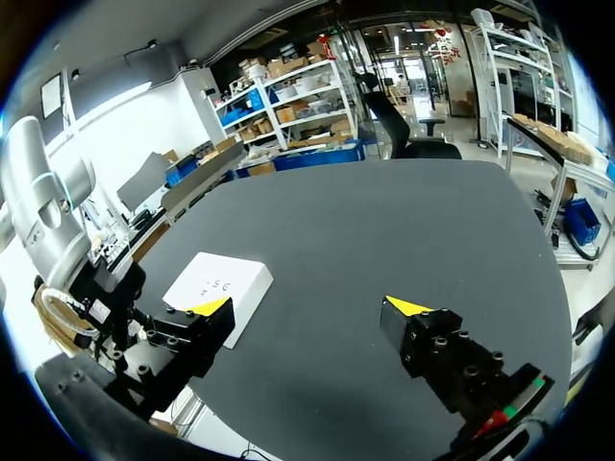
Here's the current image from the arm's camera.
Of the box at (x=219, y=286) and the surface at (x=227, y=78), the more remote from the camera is the surface at (x=227, y=78).
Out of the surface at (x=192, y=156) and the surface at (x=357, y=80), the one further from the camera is the surface at (x=192, y=156).
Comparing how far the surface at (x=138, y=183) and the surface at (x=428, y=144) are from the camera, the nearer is the surface at (x=428, y=144).
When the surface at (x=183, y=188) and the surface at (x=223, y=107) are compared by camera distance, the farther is the surface at (x=223, y=107).
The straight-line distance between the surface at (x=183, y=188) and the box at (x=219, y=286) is 1.85 metres.
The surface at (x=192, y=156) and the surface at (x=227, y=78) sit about 2.48 metres from each other.
